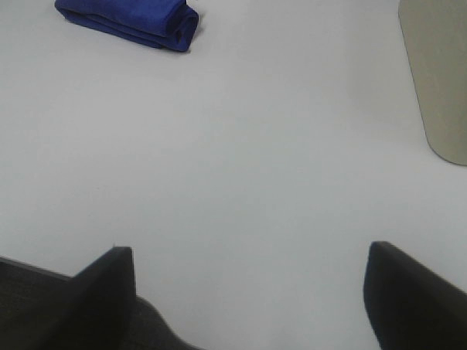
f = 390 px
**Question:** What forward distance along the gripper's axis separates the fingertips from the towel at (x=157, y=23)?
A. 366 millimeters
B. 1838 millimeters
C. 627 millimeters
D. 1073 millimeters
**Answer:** A.

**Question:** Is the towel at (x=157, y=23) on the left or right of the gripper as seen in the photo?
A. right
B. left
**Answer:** B.

